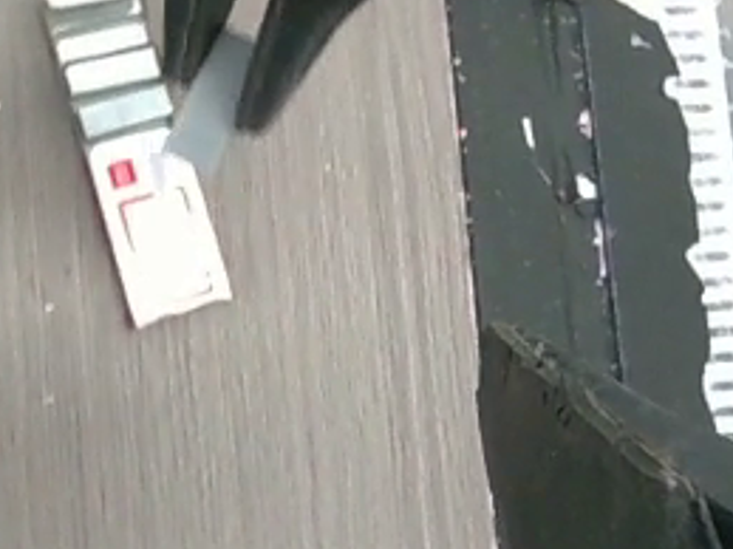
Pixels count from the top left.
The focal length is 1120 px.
The scene depth at the surface at (434, 250) is 465 millimetres.
The scene depth at the surface at (440, 74) is 472 millimetres.
The scene depth at the surface at (533, 241) is 478 millimetres.
